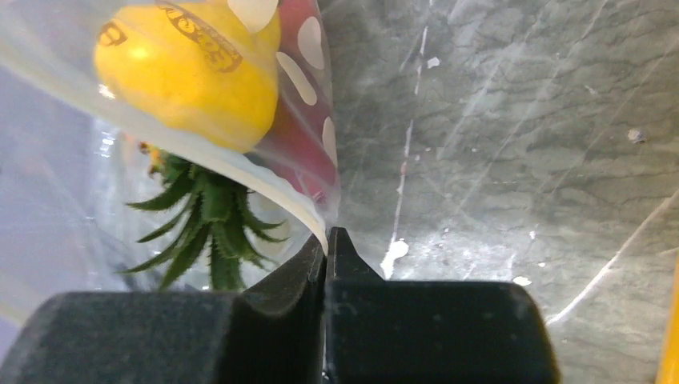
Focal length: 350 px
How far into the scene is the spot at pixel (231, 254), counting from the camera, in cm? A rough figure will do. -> Approximately 18 centimeters.
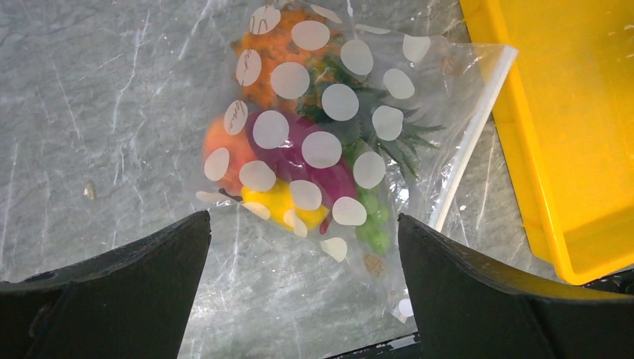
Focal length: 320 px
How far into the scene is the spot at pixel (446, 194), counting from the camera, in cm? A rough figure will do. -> Approximately 28 centimeters.
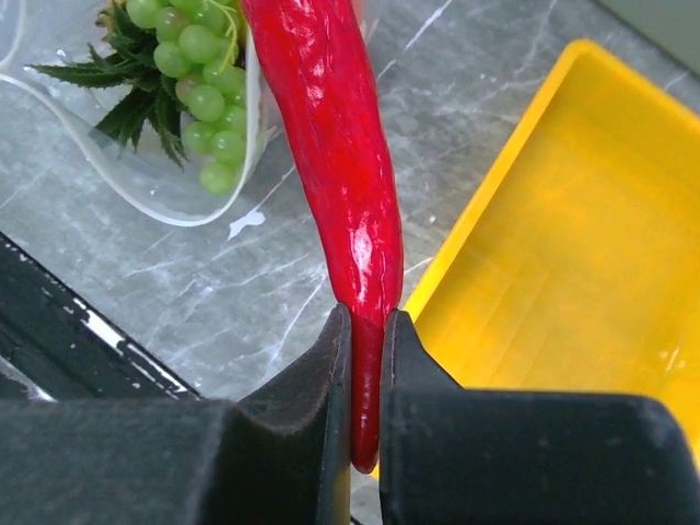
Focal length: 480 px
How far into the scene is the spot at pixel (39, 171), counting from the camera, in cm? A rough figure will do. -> Approximately 39 centimeters.
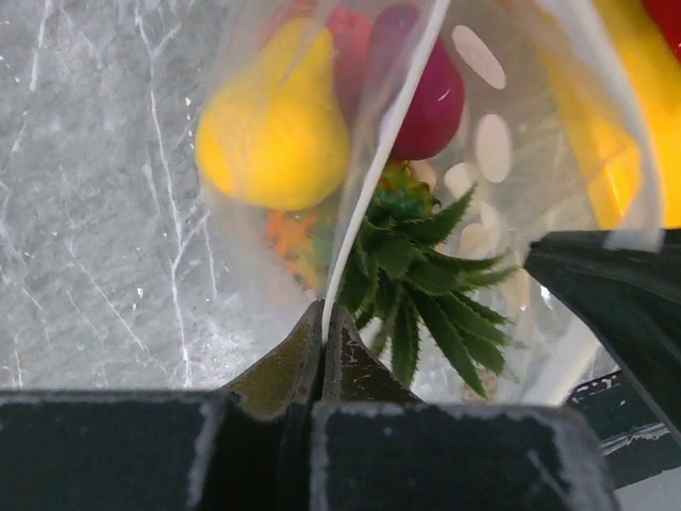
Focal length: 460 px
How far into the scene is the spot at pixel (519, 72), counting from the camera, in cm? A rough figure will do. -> Approximately 32 centimeters.
